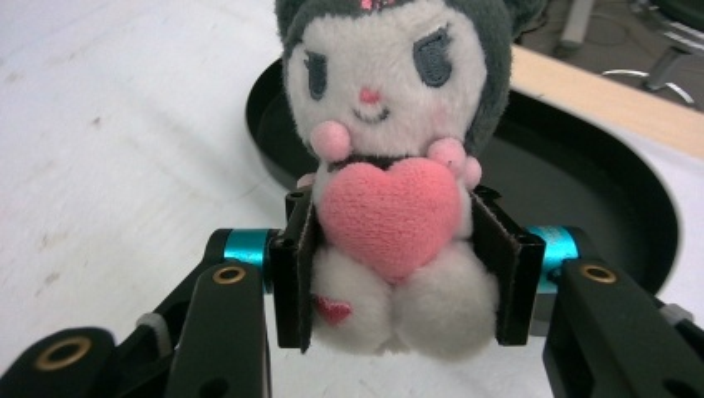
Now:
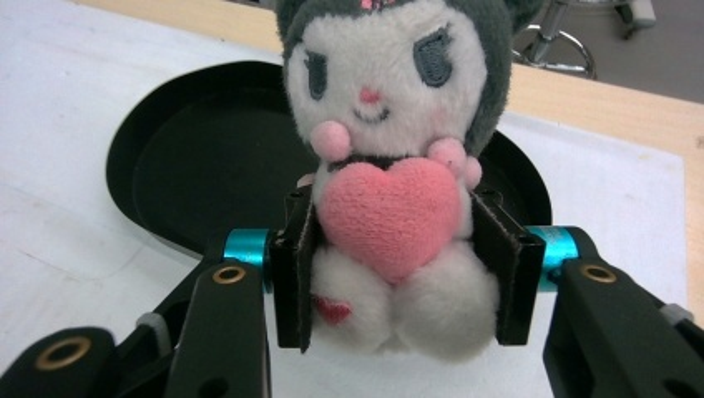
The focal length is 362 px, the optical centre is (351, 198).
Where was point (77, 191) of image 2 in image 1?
[209, 124]
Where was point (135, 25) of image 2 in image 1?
out of view
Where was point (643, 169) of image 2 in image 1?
out of view
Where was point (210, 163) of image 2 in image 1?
hidden
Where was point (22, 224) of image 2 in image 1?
[161, 143]
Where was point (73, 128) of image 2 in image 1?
[213, 72]
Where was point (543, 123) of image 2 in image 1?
[670, 152]
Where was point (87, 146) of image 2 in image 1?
[222, 89]
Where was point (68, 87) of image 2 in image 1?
[213, 37]
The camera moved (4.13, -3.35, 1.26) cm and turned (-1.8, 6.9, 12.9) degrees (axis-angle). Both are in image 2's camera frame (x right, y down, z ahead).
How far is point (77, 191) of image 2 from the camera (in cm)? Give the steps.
Same point in image 1: (209, 124)
Lens distortion: small
Corrected for the turn = (209, 124) rotated by (1.8, -6.9, -12.9) degrees = (140, 148)
Parallax in x = 140 - 77 = 63 px
Pixels from centre = 140 - 351 = -211 px
Depth = (focal length * move right - pixels from centre * move ahead) / parallax = (362 * 4.13 - (-211) * 1.26) / 63 = (1495.06 - (-265.86)) / 63 = 1760.92 / 63 = 28.0 cm
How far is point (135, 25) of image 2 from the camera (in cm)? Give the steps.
Same point in image 1: out of view, so can't triangulate
Estimated depth ≈ 37.8 cm
